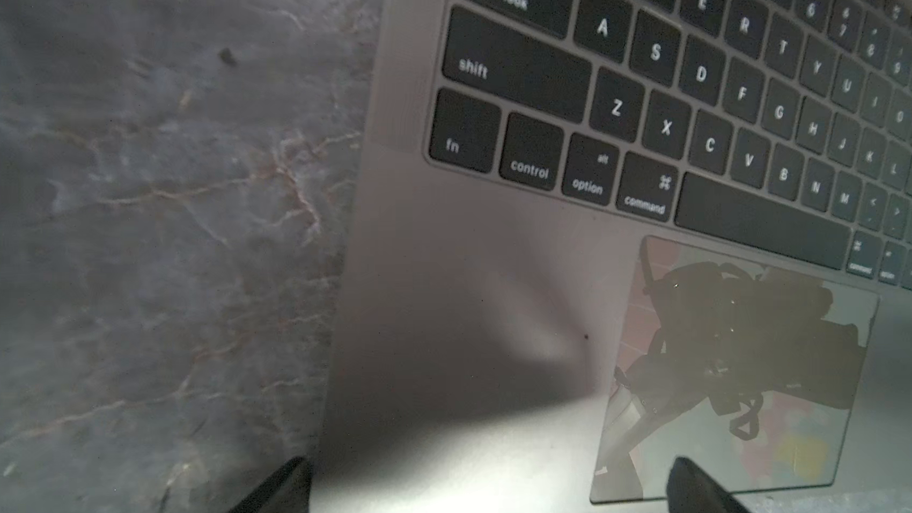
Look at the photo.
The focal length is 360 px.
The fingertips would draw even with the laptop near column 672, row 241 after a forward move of 2 in.
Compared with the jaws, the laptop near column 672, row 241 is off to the right.
